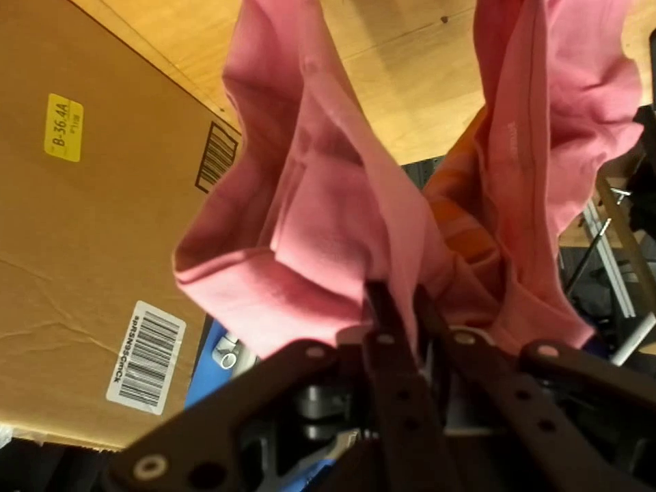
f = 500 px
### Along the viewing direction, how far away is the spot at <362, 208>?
174 mm.

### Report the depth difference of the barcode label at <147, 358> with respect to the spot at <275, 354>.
257 mm.

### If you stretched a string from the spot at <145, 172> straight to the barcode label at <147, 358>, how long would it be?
150 mm.

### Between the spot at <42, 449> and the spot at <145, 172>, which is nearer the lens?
The spot at <145, 172>.

